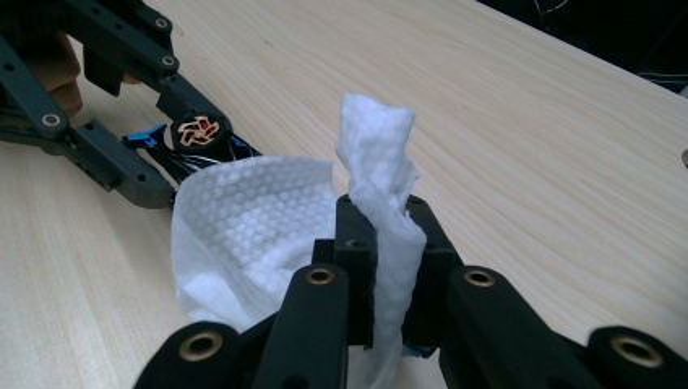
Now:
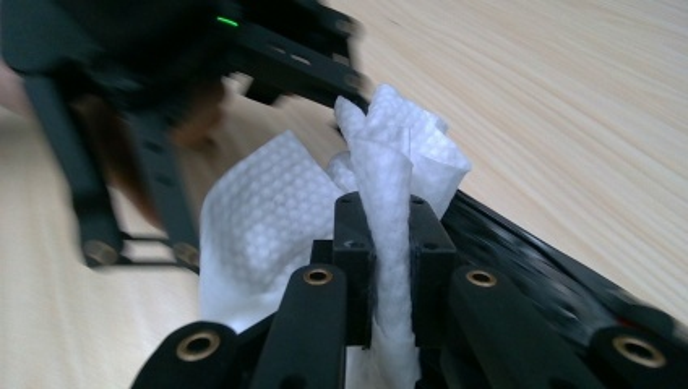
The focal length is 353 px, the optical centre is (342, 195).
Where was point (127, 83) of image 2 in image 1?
moved
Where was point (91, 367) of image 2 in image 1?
out of view
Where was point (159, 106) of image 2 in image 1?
moved
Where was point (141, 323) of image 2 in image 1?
out of view
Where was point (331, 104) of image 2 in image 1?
moved
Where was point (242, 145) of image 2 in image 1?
hidden
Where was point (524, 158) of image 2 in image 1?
hidden
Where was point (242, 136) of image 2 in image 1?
hidden
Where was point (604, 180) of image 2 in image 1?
[417, 179]
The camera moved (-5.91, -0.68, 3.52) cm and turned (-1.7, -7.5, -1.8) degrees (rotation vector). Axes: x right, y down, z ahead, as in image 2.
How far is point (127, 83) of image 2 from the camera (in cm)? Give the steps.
Match in image 1: it moved, so can't triangulate
Estimated depth ≈ 10.0 cm
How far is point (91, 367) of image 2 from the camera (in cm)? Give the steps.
Match in image 1: out of view, so can't triangulate
Estimated depth ≈ 13.2 cm
